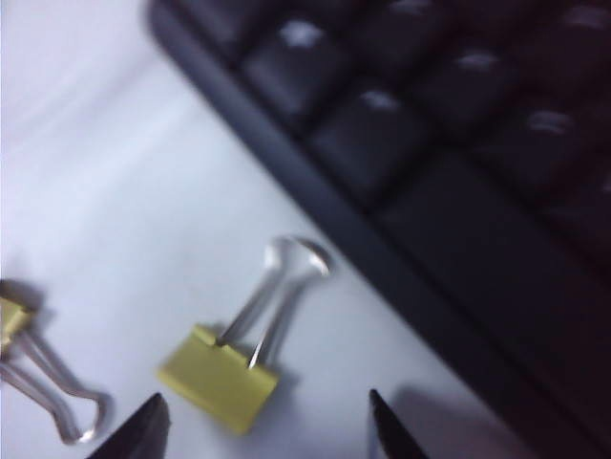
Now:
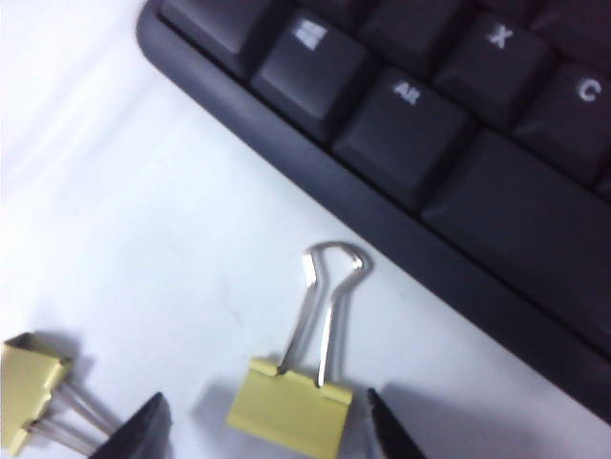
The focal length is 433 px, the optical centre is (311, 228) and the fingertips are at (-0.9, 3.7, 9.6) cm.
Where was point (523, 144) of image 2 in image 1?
[477, 162]
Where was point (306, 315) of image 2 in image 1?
[257, 299]
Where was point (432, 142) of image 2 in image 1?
[395, 149]
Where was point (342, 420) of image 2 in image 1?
[262, 400]
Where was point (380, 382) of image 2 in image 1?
[308, 373]
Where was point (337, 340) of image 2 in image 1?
[279, 329]
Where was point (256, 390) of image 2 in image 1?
[191, 355]
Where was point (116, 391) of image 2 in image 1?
[72, 346]
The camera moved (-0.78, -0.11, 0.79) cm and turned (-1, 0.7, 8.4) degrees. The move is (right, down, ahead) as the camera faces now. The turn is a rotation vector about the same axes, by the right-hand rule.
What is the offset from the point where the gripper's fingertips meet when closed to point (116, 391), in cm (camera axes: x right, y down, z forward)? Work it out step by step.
Same point in image 1: (72, 346)
Lens distortion: too large to triangulate
Estimated depth ≈ 11.0 cm
Right of the camera = (x − centre x) × depth / focal length = (116 − 311) × 11.0 / 433 = -5.0 cm
Down from the camera = (y − centre y) × depth / focal length = (391 − 228) × 11.0 / 433 = 4.1 cm
Offset = (right, down, depth) − fingertips = (-5.0, 4.1, 11.0) − (-0.9, 3.7, 9.6) = (-4.1, 0.4, 1.4) cm
Is that point where the fingertips would close? maybe
